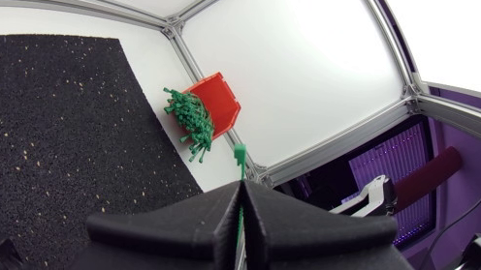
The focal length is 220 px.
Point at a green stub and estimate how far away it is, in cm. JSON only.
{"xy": [186, 106], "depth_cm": 44.9}
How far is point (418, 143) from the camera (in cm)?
227.7
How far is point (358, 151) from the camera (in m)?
2.409
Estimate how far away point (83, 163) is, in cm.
24.9
